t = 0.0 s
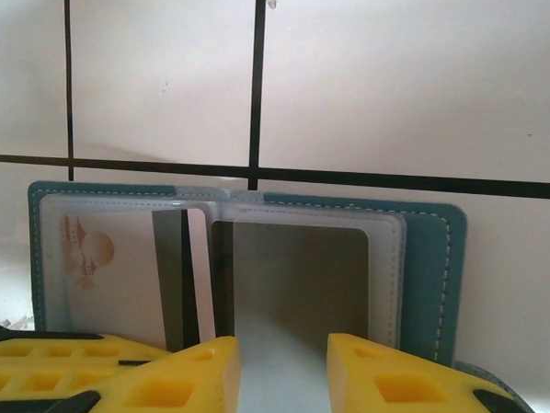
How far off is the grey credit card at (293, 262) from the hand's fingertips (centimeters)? 2.8 centimetres
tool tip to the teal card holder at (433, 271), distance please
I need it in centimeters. 4.6 centimetres
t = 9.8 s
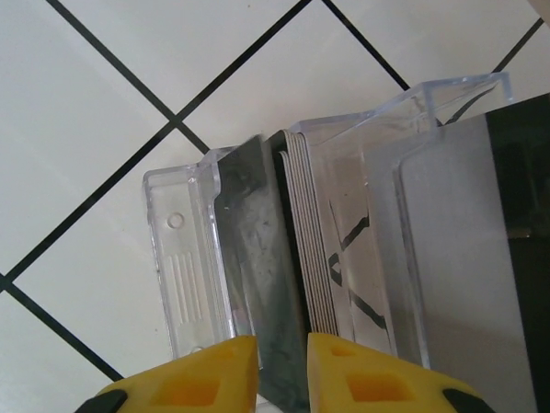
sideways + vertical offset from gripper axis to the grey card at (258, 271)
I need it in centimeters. left: 0.7 centimetres, up: 1.0 centimetres
